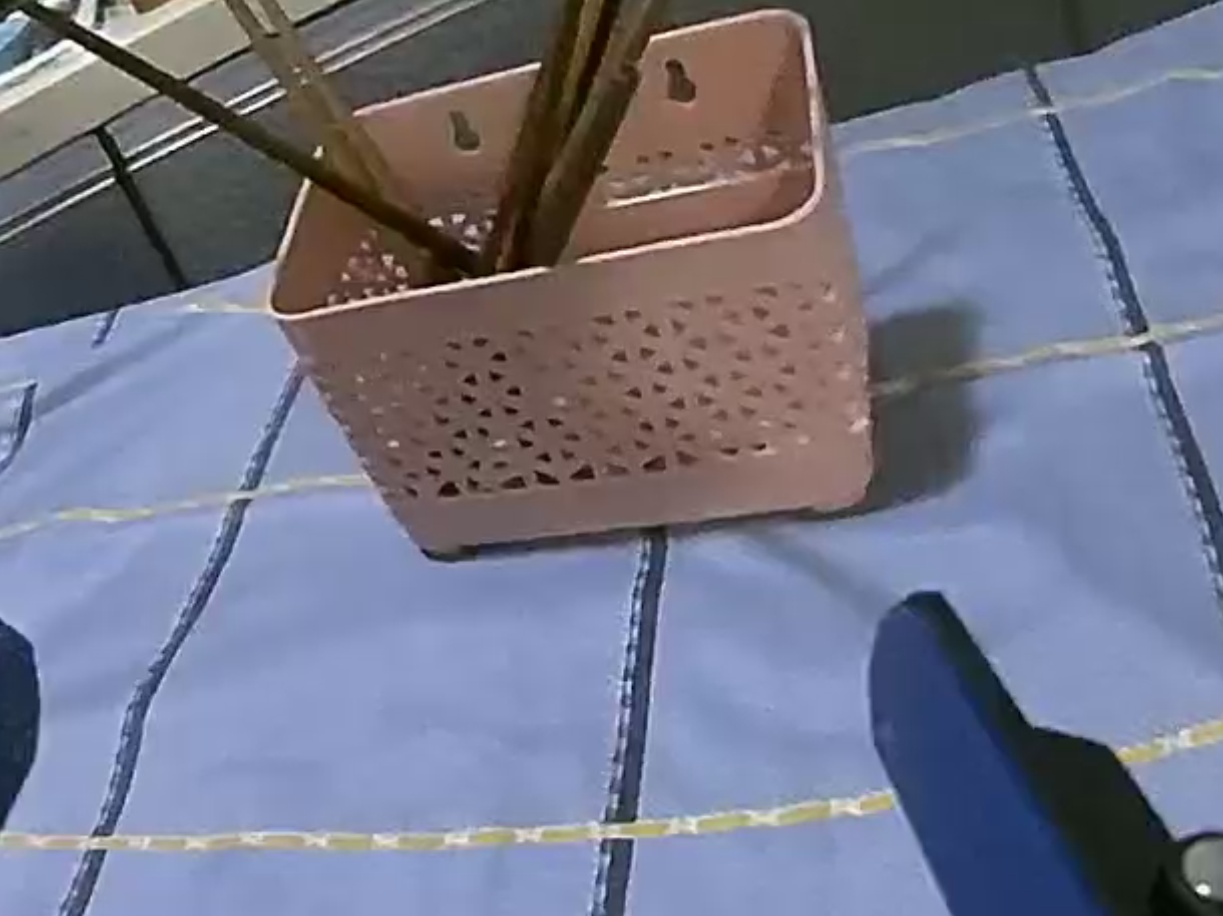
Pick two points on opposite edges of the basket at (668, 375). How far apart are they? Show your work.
Real size ≈ 15.7 cm
Opposite edges: (300, 359), (850, 250)
Size in the image = √((850 − 300)² + (359 − 250)²) = 561 px
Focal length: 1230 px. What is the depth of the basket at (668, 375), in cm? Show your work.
Depth = focal length × real size / size in the image = 1230 × 15.7 / 561 = 34.4 cm
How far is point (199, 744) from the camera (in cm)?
36.3
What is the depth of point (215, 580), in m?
0.429
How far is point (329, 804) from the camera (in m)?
0.327
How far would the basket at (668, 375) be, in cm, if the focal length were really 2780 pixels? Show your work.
Depth = focal length × real size / size in the image = 2780 × 15.7 / 561 = 77.8 cm
